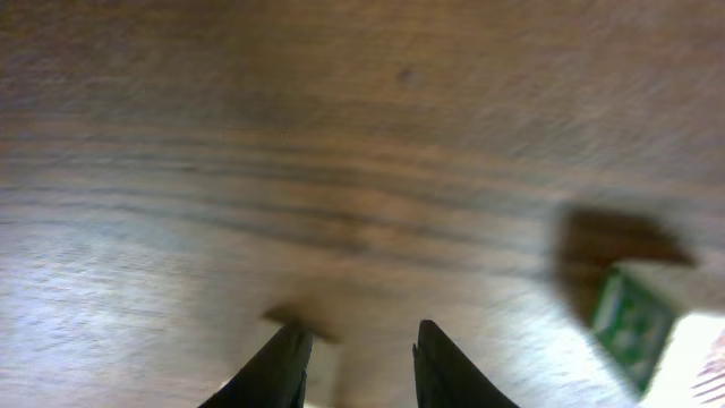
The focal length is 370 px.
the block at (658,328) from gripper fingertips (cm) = 8.4
